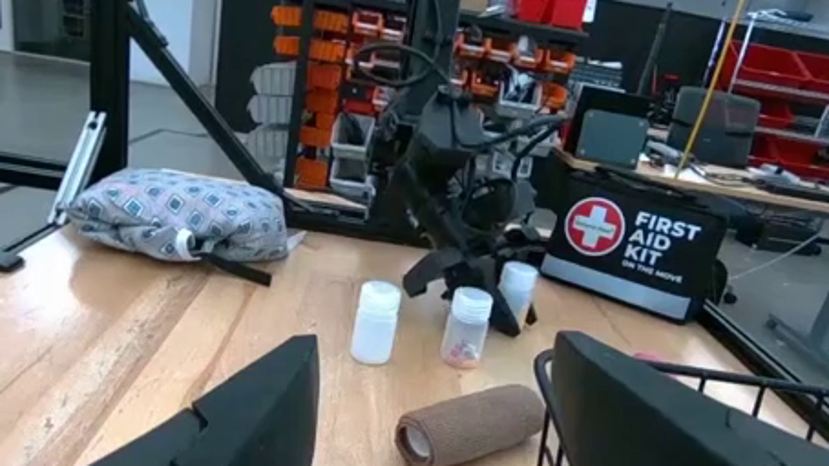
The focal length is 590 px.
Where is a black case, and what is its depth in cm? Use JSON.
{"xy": [640, 254], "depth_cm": 65.3}
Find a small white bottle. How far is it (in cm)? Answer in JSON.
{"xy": [461, 349], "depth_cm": 49.0}
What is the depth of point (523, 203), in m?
0.554
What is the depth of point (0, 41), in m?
5.185
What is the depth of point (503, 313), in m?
0.555
